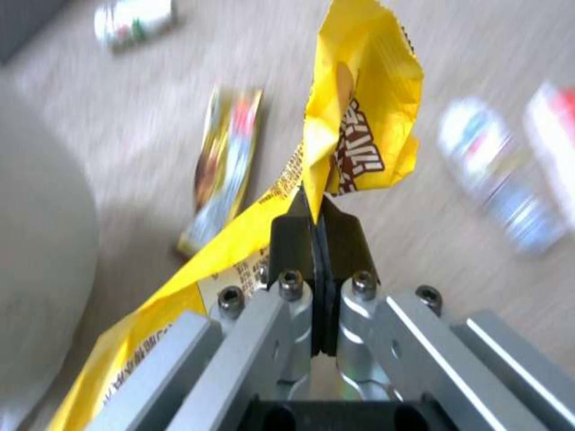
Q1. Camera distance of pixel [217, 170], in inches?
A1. Maybe 12.7 inches.

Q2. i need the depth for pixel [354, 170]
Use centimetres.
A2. Estimated at 13.9 centimetres.

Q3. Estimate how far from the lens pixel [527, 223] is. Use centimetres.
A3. Pixel [527, 223] sits about 24.0 centimetres away.

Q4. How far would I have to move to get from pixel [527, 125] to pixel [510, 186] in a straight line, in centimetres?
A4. Around 7.5 centimetres, point to point.

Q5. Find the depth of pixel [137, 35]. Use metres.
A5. I'd say 0.504 metres.

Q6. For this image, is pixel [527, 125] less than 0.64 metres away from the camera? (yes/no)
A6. yes

